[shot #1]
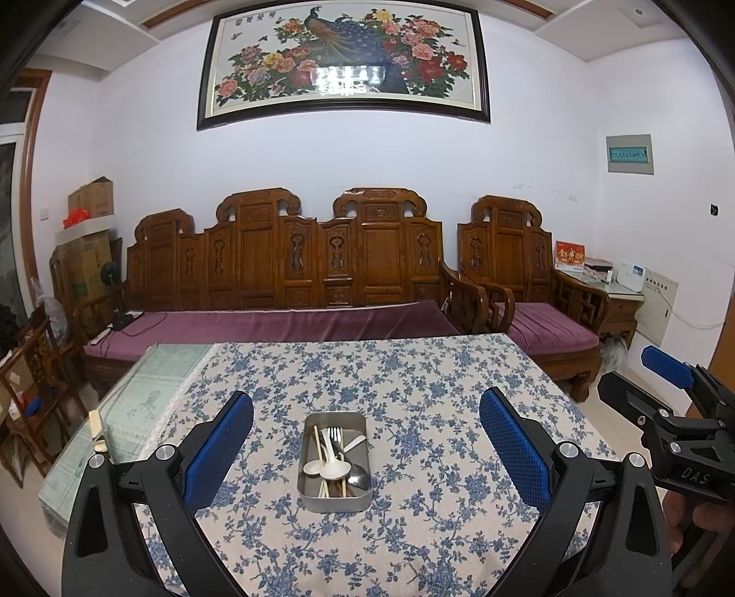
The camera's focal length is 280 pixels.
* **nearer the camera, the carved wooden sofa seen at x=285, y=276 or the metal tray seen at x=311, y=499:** The metal tray
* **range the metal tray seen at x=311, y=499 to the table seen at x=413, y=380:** 0.44 meters
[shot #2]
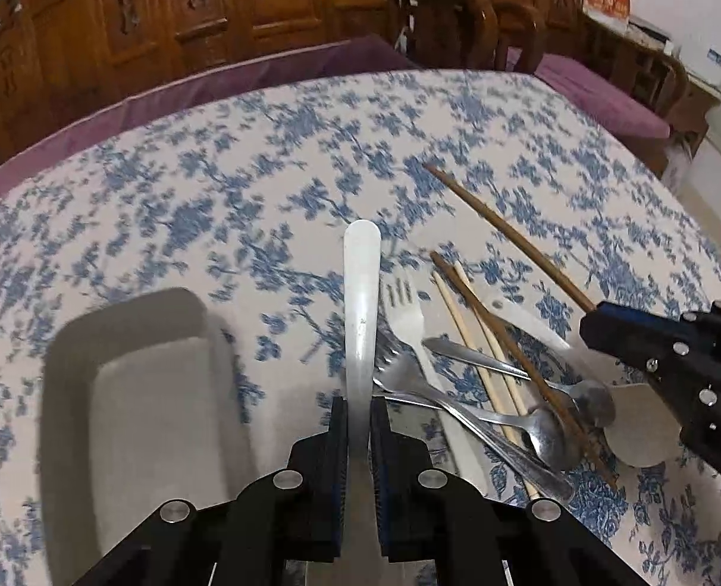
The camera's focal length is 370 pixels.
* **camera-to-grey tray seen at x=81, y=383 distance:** 0.19 meters
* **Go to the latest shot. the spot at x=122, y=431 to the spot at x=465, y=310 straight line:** 0.25 meters
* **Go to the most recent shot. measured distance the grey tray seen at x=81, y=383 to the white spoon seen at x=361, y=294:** 0.21 meters
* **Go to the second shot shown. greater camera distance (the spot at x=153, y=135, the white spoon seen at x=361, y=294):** The spot at x=153, y=135
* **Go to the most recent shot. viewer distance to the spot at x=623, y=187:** 0.35 meters
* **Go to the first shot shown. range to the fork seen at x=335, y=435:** 0.54 meters
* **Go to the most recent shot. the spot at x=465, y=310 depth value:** 0.25 meters
